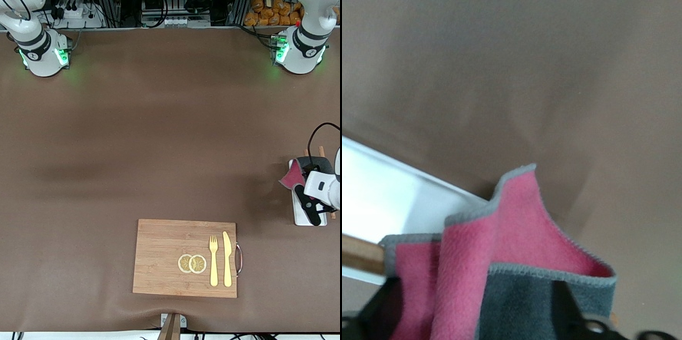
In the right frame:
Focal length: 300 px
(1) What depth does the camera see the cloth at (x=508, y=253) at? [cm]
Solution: The camera is 18.8 centimeters from the cloth at (x=508, y=253).
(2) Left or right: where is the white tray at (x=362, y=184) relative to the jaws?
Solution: I'd say left.
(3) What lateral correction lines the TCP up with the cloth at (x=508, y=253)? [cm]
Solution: About 1.9 centimeters right.
